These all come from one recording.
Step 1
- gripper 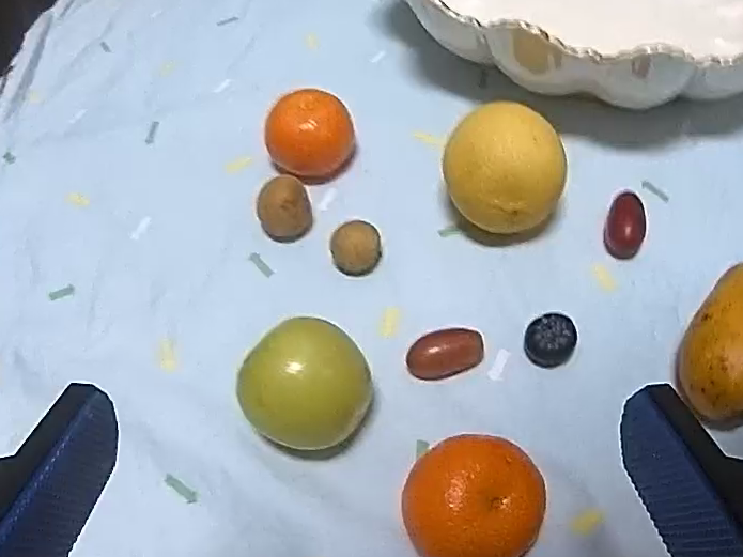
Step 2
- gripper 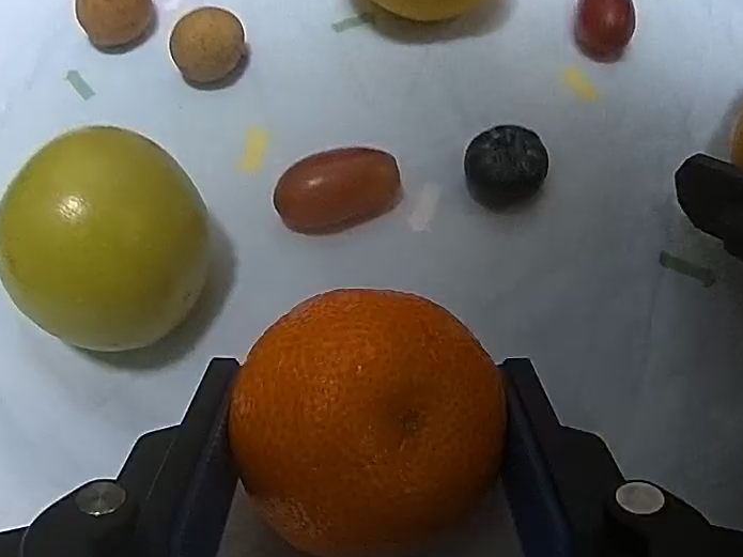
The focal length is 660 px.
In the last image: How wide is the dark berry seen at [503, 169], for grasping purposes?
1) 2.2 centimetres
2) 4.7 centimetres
1)
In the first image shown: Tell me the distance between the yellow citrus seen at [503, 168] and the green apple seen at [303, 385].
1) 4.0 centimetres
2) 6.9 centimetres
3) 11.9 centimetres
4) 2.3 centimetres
3)
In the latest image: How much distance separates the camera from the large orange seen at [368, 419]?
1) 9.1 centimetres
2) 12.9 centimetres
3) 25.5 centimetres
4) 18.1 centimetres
1)
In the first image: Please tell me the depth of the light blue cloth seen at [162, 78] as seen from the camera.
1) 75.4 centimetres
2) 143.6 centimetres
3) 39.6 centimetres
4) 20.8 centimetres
3)
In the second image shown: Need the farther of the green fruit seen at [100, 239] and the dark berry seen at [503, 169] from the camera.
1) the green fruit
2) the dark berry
2)
